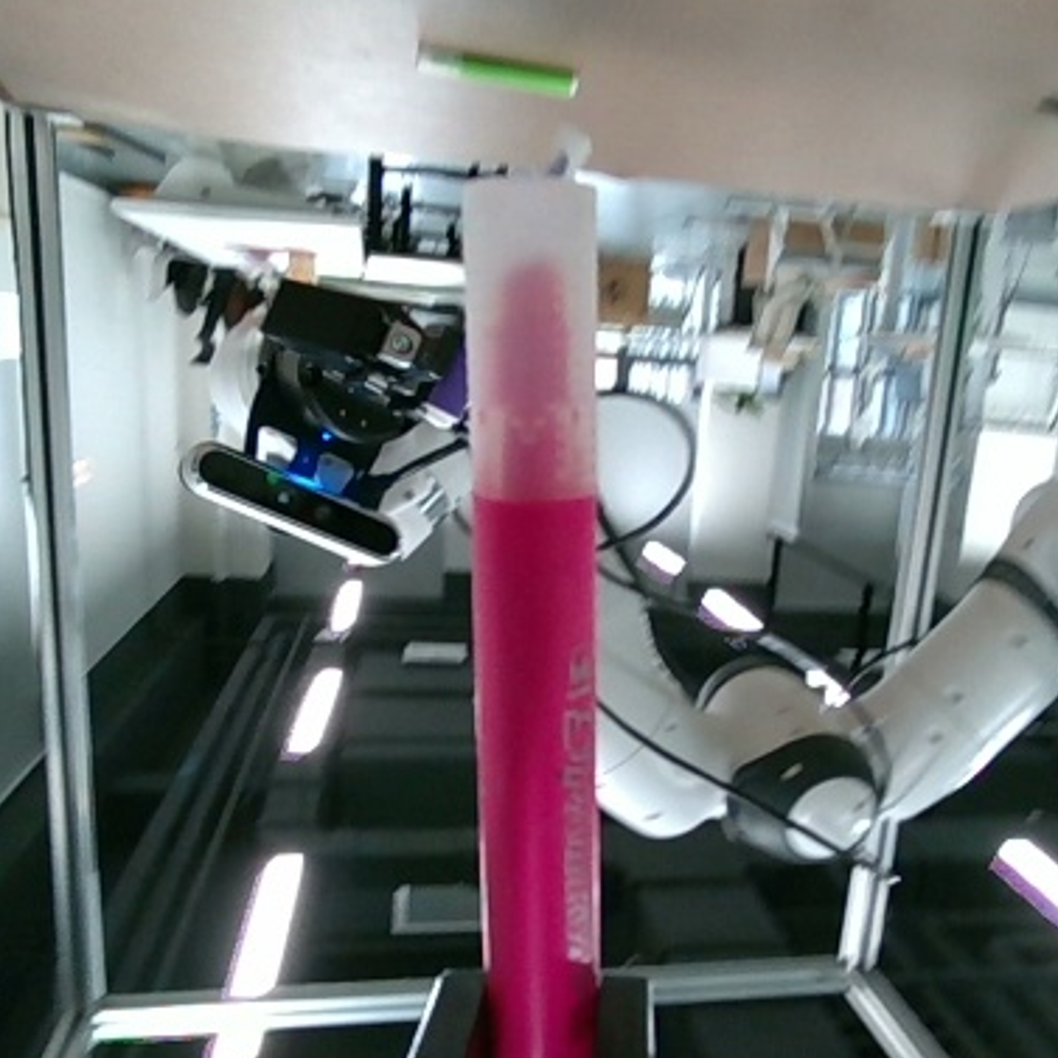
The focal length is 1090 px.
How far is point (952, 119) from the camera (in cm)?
94.0
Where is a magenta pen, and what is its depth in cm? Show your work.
Location: (534, 669)
Edges: (477, 683), (597, 683)
Size in the image = 597 - 477 = 120 px
True size ≈ 1.5 cm
Depth = focal length · true size / size in the image = 1090 · 1.5 / 120 = 13.6 cm
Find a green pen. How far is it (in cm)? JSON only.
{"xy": [498, 71], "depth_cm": 87.3}
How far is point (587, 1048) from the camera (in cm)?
14.5
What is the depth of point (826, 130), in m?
1.024
